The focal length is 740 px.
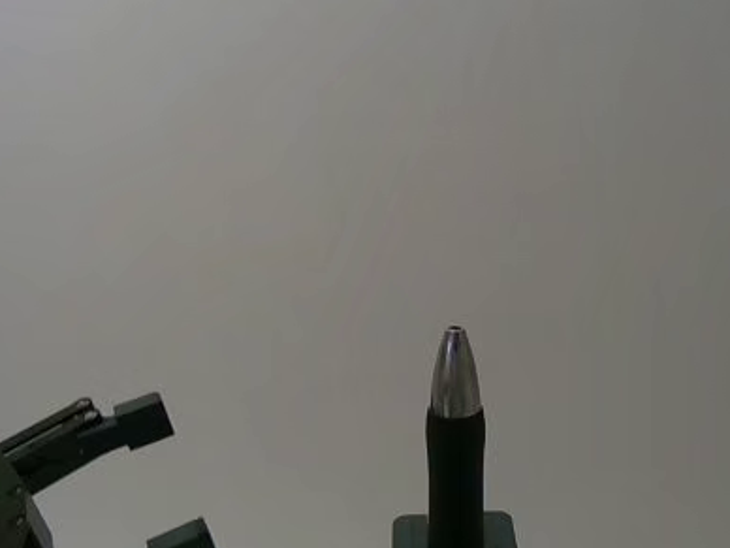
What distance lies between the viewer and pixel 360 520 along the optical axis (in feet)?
1.53

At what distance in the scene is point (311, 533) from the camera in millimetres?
486

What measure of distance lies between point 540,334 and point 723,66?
15.6cm

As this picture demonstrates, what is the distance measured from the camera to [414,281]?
1.361ft

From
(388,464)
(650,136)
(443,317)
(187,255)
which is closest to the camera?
(650,136)

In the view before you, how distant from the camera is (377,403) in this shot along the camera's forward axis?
44.3 centimetres

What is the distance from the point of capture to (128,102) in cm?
48.5

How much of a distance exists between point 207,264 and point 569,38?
0.26 metres

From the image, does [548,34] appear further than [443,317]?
No

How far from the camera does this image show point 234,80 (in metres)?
0.45

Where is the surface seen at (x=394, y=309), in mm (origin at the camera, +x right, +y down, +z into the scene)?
(17, 21, 425)

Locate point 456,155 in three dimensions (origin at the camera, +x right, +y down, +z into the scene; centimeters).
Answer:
(4.8, -6.2, 39.0)

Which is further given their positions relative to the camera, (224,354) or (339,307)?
(224,354)

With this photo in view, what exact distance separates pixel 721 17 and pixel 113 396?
452 millimetres

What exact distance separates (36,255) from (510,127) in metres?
0.36

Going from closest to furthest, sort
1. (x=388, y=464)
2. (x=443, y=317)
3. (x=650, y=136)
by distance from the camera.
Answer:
(x=650, y=136), (x=443, y=317), (x=388, y=464)

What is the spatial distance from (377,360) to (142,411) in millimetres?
173

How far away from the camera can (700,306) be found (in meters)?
0.35

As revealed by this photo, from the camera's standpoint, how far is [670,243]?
34.8cm

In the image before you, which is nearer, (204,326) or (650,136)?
(650,136)

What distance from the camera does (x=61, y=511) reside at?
0.60m

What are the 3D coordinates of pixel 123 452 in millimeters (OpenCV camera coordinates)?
(-176, 131, 552)

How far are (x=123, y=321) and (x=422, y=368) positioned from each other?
0.735ft
